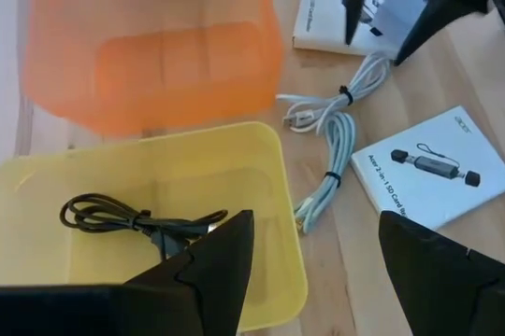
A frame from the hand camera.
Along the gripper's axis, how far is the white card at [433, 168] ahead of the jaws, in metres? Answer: ~0.145 m.
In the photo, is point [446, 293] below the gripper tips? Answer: Yes.
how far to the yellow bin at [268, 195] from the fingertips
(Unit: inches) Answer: ~5.9 in.
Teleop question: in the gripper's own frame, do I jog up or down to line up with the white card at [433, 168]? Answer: Down.
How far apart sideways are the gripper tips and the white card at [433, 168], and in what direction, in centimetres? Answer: Right: 11.1 cm.
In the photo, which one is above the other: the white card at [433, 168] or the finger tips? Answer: The white card at [433, 168].
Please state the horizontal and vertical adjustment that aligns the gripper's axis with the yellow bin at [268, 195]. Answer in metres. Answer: Left: 0.029 m and down: 0.052 m.
